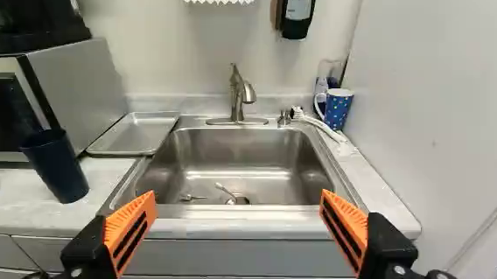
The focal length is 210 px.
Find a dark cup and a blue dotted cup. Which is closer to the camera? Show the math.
Dark cup: pixel (48, 150), depth ≈ 42.9 cm
Blue dotted cup: pixel (339, 98), depth ≈ 72.2 cm
Compare the depths: 42.9 < 72.2
Closer: dark cup
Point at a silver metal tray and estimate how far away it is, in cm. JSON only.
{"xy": [139, 133], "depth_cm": 80.2}
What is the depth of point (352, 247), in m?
0.13
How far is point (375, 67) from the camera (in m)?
0.61
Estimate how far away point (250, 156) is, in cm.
88.8
